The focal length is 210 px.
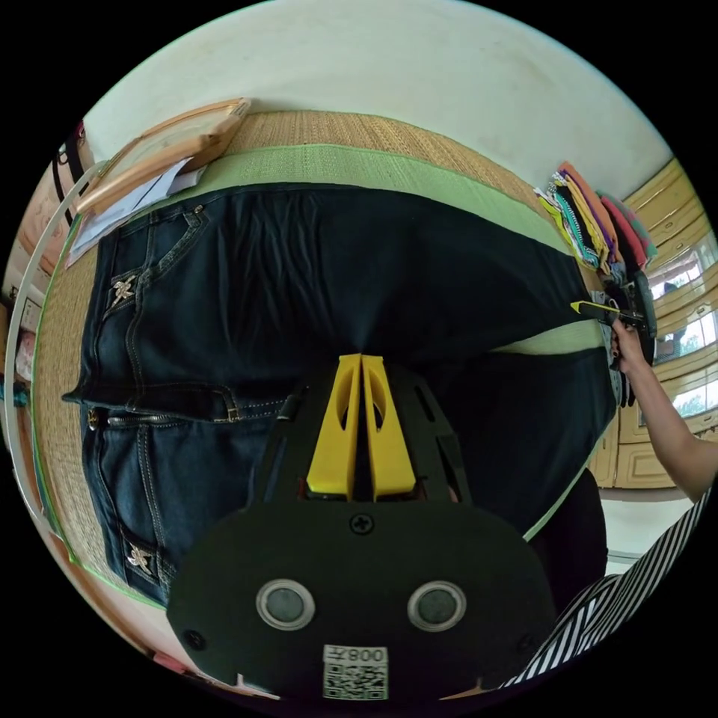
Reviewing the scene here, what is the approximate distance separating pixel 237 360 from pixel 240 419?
1.97 inches

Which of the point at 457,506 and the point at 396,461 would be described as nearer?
the point at 457,506

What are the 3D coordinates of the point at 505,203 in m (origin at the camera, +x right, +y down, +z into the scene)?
(0.377, -0.427, 0.374)

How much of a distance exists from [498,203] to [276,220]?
52.4cm

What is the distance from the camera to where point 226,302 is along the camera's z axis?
0.552 feet

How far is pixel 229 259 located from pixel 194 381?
0.125 m

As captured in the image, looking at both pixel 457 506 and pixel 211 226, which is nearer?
pixel 457 506

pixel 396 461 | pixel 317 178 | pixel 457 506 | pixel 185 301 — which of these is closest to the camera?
pixel 457 506

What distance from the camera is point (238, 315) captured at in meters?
0.170

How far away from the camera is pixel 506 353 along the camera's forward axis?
245 mm

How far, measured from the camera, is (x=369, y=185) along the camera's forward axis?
25.6 centimetres

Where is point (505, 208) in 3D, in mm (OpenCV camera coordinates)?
(365, -398, 366)

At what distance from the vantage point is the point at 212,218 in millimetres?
175

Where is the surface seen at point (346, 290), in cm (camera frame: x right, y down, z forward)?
(-1.5, -7.2, 19.3)

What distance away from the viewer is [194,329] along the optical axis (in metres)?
0.158

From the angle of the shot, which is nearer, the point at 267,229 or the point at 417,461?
the point at 417,461

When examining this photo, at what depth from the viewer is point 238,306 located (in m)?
0.171

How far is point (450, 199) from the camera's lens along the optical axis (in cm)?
30.1

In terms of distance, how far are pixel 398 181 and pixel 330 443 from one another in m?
0.406

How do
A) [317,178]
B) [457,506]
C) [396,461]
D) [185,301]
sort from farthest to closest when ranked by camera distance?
[317,178]
[185,301]
[396,461]
[457,506]

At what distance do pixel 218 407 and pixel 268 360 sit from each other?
0.202 feet

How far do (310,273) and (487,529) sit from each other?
0.724 feet

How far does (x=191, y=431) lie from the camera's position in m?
0.146
